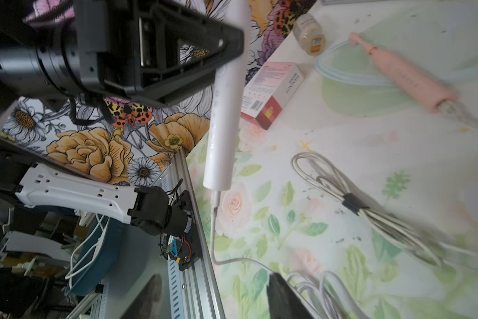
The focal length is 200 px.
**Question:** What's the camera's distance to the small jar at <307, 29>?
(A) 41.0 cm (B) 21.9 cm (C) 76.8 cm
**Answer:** A

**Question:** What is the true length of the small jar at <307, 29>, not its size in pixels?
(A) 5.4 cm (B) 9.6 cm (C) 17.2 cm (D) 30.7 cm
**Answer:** B

